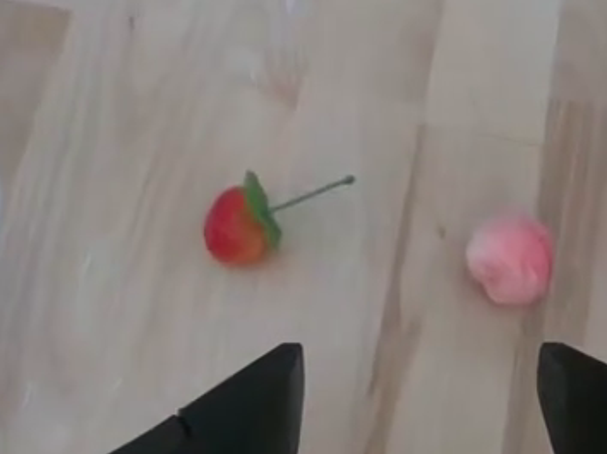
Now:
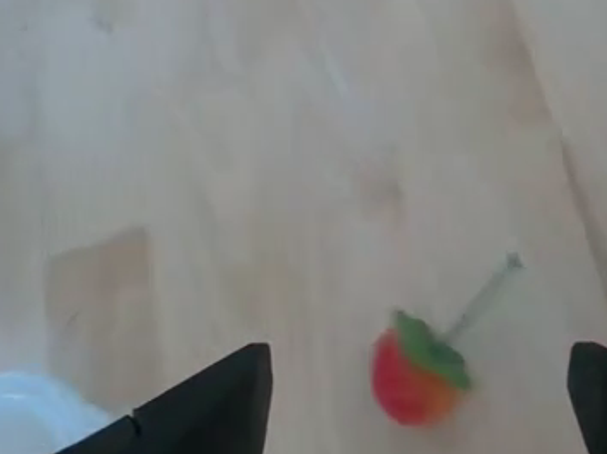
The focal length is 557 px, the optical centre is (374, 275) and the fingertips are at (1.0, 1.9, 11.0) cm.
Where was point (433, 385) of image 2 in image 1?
[251, 236]
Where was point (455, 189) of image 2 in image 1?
[335, 113]
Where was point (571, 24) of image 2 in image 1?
[469, 48]
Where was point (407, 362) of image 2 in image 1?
[241, 210]
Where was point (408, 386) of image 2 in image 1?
[233, 228]
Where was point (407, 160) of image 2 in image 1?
[311, 77]
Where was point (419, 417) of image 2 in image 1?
[230, 257]
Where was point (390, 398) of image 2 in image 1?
[214, 236]
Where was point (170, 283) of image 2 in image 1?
[71, 71]
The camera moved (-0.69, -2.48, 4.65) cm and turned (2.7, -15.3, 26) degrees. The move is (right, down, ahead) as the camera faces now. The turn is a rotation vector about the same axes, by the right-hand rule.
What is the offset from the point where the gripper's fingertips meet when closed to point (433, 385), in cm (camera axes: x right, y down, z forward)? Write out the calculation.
Match in image 1: (251, 236)
Lens distortion: small
Without the rotation = (251, 236) rotated by (-2.7, 15.3, -26) degrees = (398, 286)
Parallax in y = 286 - 385 = -99 px
Pixels from centre = 286 - 275 = 11 px
Depth = (focal length * move down - pixels from centre * move ahead) / parallax = (557 * (-2.48) - 11 * 4.65) / (-99) = (-1381.36 - 51.15) / (-99) = -1432.51 / (-99) = 14.5 cm
Right of the camera = (x - centre x) * depth / focal length = (433 - 374) * 14.5 / 557 = 1.5 cm
Down from the camera = (y - centre y) * depth / focal length = (385 - 275) * 14.5 / 557 = 2.9 cm
From the fingertips = (right, down, depth) - fingertips = (1.5, 2.9, 14.5) - (1.0, 1.9, 11.0) = (0.5, 1.0, 3.5) cm
Would the fingertips close on that exact spot? no
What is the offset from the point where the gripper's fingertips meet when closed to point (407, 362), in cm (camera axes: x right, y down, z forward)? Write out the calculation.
Match in image 1: (241, 210)
Lens distortion: small
Without the rotation = (241, 210) rotated by (-2.7, 15.3, -26) degrees = (379, 267)
Parallax in y = 267 - 362 = -95 px
Pixels from centre = 267 - 275 = -8 px
Depth = (focal length * move down - pixels from centre * move ahead) / parallax = (557 * (-2.48) - (-8) * 4.65) / (-95) = (-1381.36 - (-37.2)) / (-95) = -1344.16 / (-95) = 14.1 cm
Right of the camera = (x - centre x) * depth / focal length = (407 - 374) * 14.1 / 557 = 0.8 cm
Down from the camera = (y - centre y) * depth / focal length = (362 - 275) * 14.1 / 557 = 2.2 cm
From the fingertips = (right, down, depth) - fingertips = (0.8, 2.2, 14.1) - (1.0, 1.9, 11.0) = (-0.2, 0.3, 3.1) cm
Would the fingertips close on that exact spot? no
